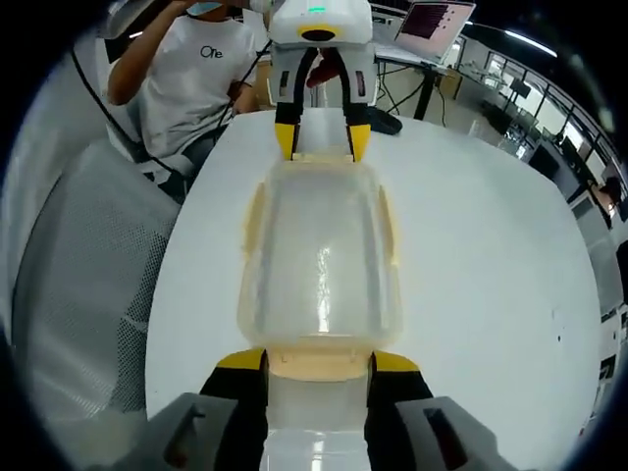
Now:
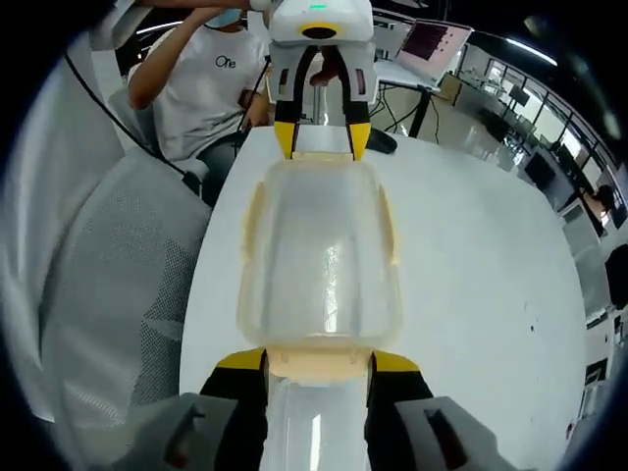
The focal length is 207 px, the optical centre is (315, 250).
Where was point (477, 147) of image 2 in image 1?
[479, 140]
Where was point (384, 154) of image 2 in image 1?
[387, 135]
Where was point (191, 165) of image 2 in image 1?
[175, 160]
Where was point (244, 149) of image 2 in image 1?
[226, 136]
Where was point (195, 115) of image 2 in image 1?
[180, 108]
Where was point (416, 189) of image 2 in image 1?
[426, 174]
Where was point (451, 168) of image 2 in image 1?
[463, 152]
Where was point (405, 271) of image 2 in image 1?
[419, 276]
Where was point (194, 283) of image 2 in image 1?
[156, 294]
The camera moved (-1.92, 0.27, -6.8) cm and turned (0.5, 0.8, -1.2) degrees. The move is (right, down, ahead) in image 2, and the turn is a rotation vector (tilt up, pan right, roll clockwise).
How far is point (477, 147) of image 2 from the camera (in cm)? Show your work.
In image 1: (479, 140)
Lens distortion: too large to triangulate
Estimated depth ≈ 209.2 cm
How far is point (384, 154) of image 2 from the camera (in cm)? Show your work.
In image 1: (387, 135)
Lens distortion: too large to triangulate
Estimated depth ≈ 38.4 cm
